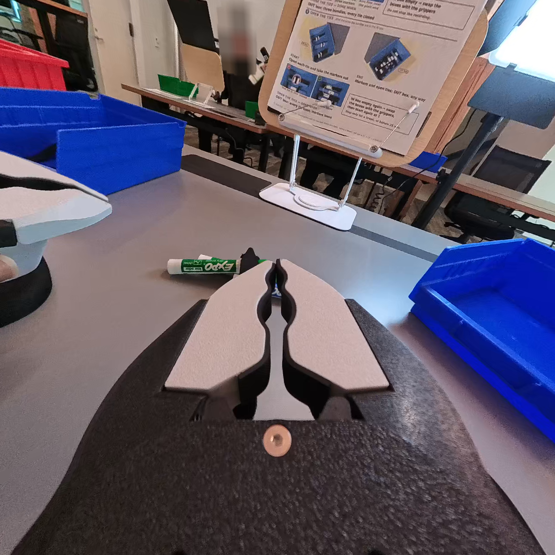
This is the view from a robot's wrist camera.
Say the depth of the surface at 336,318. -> 8.6 centimeters
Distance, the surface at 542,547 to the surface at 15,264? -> 37.8 centimeters
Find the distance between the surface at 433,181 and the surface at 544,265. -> 130.8 centimeters
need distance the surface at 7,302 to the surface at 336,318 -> 26.9 centimeters
